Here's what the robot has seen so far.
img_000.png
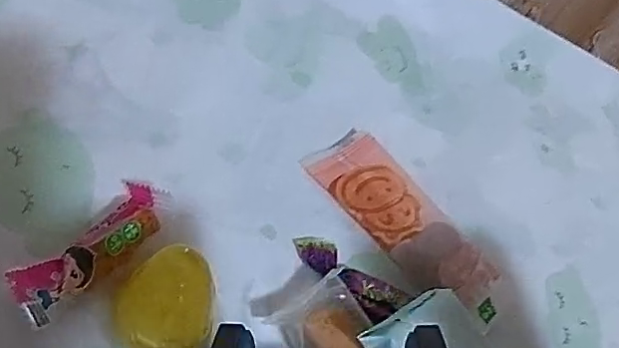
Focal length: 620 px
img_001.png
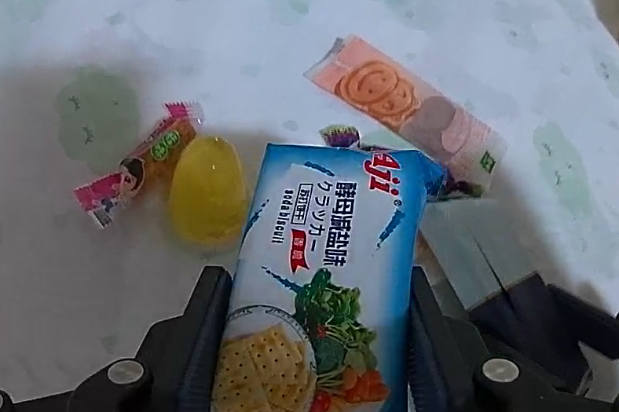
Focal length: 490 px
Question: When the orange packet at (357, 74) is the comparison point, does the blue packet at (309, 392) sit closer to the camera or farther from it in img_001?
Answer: Closer

